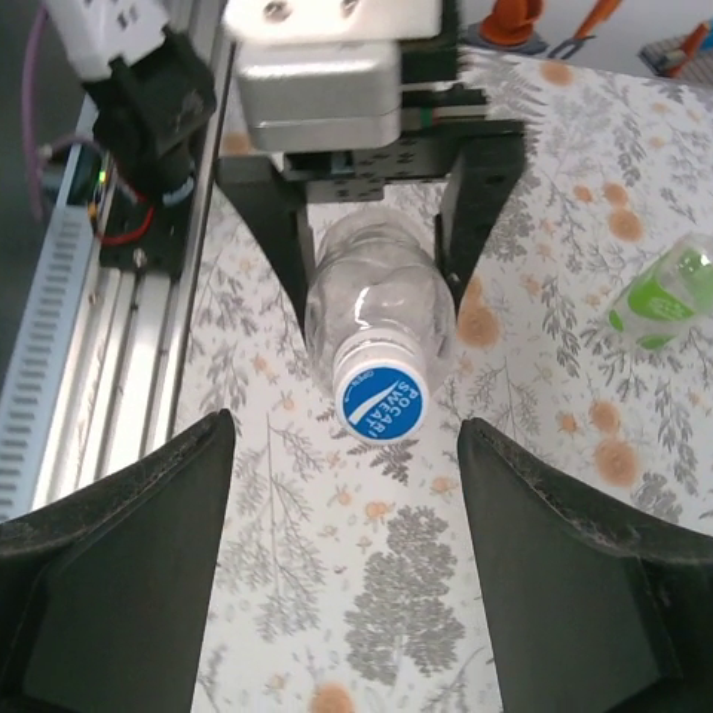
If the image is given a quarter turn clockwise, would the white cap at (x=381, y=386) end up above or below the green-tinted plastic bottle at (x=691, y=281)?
Above

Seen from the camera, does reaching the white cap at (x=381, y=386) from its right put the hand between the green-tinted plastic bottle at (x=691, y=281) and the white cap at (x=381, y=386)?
Yes

